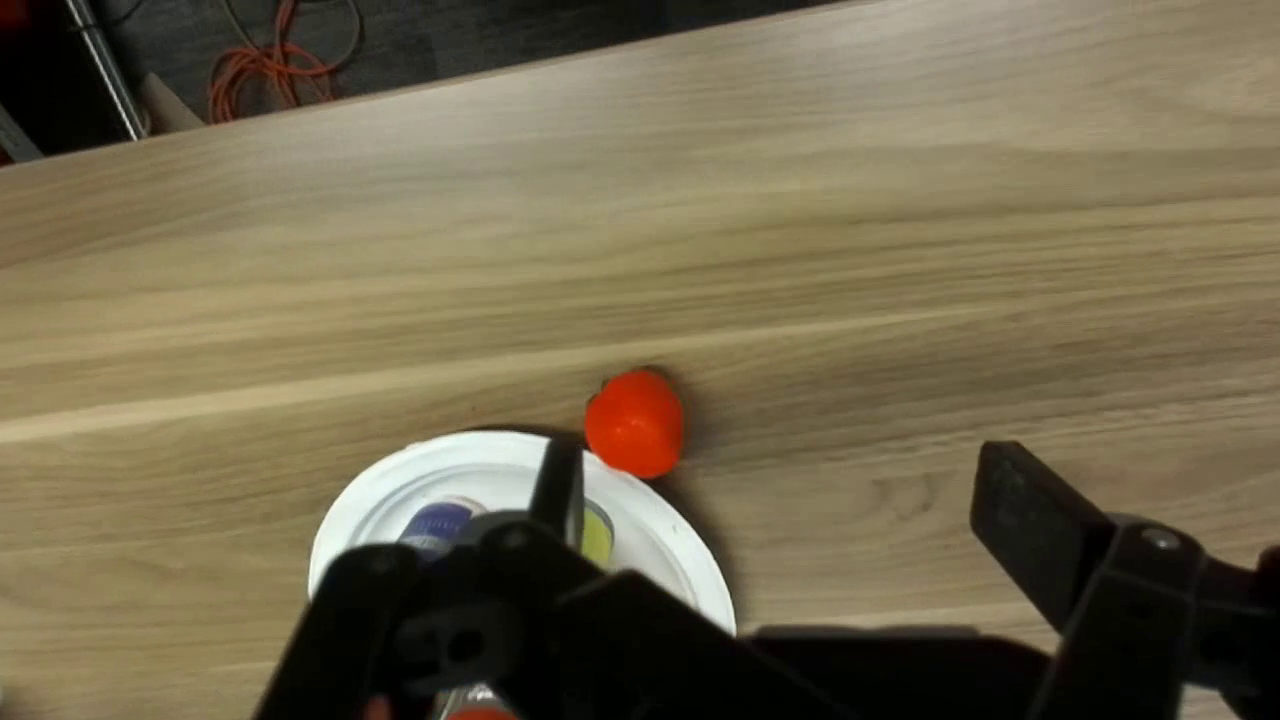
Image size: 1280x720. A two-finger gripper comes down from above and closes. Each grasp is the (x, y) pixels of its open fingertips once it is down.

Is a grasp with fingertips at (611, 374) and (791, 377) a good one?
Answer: No

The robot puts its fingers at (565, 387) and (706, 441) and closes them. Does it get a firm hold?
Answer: Yes

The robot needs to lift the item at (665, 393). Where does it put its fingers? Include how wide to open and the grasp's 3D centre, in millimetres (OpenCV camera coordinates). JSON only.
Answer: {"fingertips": [[568, 393], [707, 428]], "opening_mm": 65, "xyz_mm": [-3, 21, 330]}

